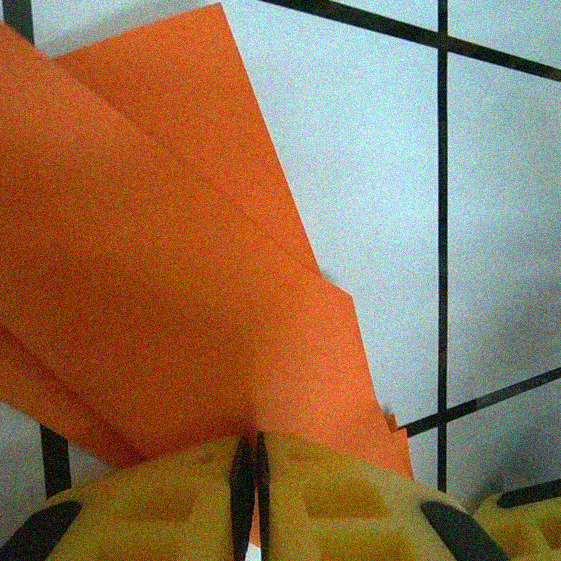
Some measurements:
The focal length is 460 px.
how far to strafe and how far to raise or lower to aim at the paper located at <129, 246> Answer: I'd say 1.9 centimetres left and 4.5 centimetres up.
